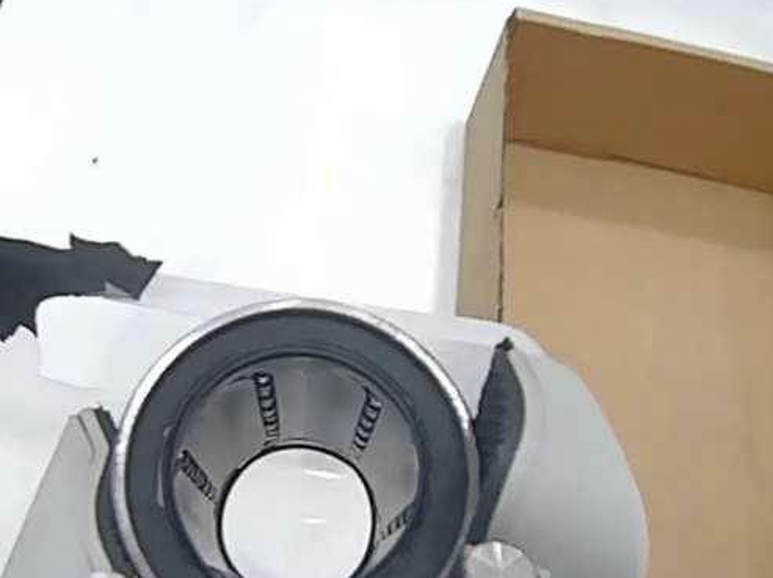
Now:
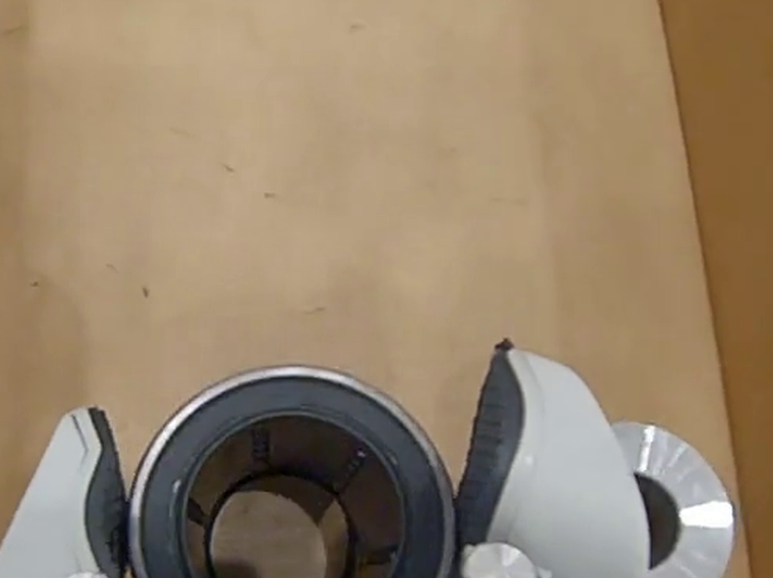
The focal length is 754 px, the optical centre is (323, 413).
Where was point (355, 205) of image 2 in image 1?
[696, 468]
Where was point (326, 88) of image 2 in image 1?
[678, 390]
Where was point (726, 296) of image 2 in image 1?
out of view
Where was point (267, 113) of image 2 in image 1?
[643, 400]
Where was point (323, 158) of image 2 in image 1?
[677, 435]
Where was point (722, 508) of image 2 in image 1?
out of view
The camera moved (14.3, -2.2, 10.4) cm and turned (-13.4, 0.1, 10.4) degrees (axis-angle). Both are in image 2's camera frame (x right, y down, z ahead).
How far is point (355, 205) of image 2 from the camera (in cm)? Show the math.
Same point in image 1: (696, 468)
Lens distortion: too large to triangulate
Depth ≈ 20.1 cm
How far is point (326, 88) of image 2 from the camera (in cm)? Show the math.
Same point in image 1: (678, 390)
Lens distortion: too large to triangulate
Depth ≈ 20.7 cm
